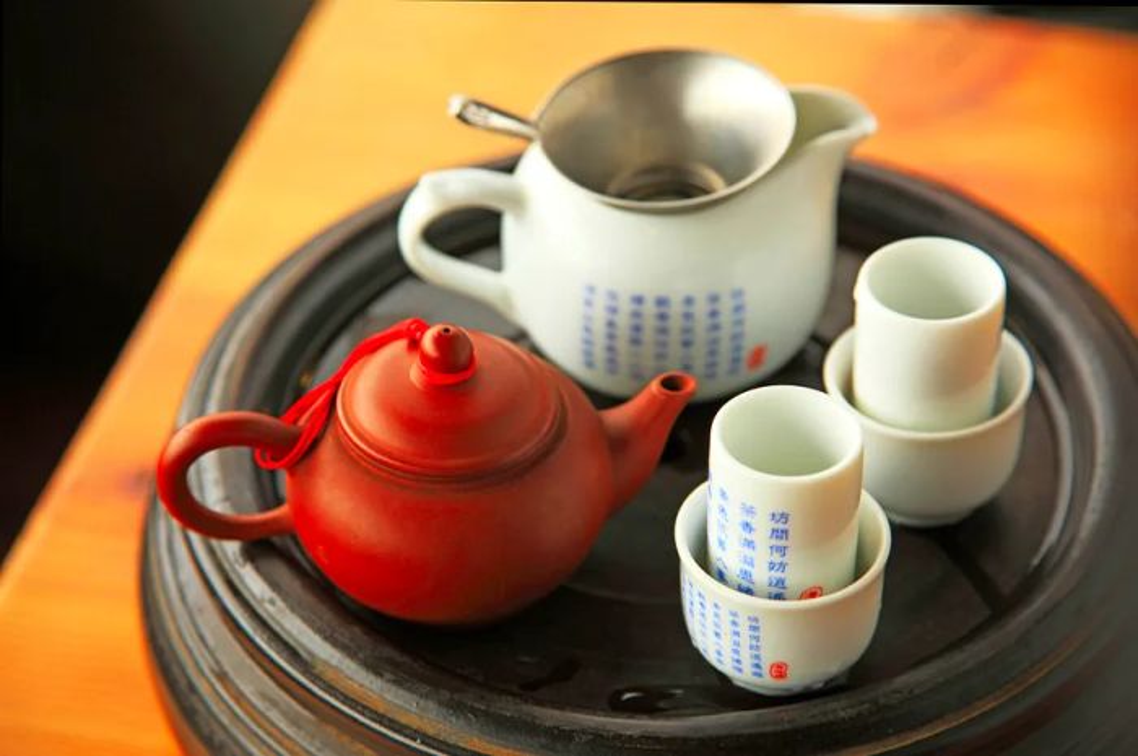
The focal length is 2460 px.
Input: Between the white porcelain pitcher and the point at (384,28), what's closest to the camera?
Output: the white porcelain pitcher
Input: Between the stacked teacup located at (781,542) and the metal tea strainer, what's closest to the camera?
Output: the stacked teacup
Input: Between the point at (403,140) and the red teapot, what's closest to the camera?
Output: the red teapot
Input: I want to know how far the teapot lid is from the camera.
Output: around 59.2 centimetres
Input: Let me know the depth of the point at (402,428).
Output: around 59.4 centimetres
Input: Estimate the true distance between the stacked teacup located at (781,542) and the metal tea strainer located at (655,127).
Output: around 15.3 centimetres
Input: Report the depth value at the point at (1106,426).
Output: around 65.9 centimetres
